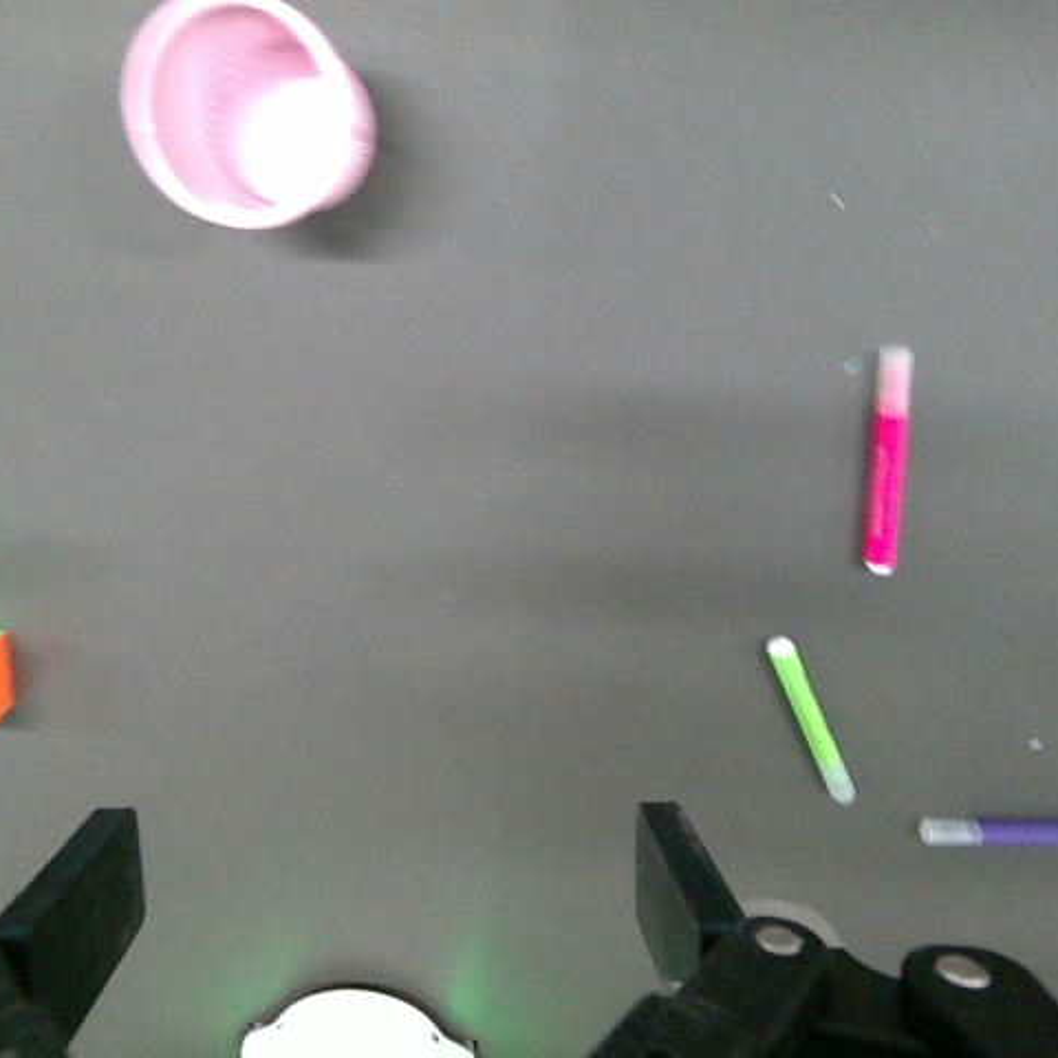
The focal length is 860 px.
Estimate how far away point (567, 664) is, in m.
0.552
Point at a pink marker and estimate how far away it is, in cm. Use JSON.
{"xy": [895, 362], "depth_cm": 47.0}
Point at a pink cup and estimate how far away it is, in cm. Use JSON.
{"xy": [250, 122], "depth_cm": 43.6}
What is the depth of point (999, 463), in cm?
48.8
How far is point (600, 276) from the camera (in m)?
0.463
